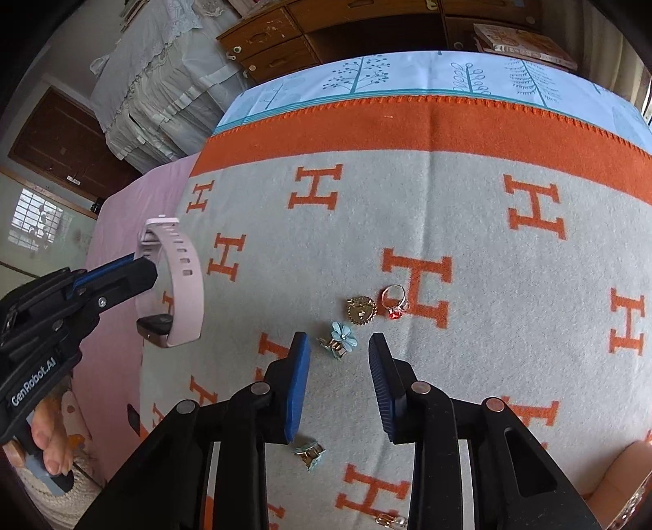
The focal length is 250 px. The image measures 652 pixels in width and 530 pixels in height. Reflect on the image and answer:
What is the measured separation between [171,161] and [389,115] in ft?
5.851

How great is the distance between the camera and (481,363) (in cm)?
12.5

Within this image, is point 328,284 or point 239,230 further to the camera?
point 239,230

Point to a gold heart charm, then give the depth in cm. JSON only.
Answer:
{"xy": [361, 310], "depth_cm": 15.9}

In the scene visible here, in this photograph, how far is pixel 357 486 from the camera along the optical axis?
0.428 ft

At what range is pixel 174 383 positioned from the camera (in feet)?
0.730

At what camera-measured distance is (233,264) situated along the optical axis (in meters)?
0.218

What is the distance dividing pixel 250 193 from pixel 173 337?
0.184m

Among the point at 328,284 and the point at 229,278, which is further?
the point at 229,278

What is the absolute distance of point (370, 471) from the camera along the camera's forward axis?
13.1 cm

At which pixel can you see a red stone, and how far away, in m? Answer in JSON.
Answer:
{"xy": [395, 302], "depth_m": 0.154}

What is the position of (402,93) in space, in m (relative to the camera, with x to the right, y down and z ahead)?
(0.067, -0.190, 0.196)

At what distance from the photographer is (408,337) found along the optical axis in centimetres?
14.6

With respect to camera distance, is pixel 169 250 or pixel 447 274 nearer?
pixel 169 250

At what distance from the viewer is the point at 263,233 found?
21.1 cm

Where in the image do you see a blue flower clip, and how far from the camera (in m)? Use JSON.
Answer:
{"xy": [340, 341], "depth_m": 0.152}

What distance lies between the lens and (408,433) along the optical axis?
0.066 m

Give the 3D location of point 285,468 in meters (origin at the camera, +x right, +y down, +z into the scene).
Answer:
(-0.041, 0.149, 0.153)

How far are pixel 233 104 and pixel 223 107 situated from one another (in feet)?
2.826

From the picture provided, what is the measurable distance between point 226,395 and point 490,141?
0.311 metres
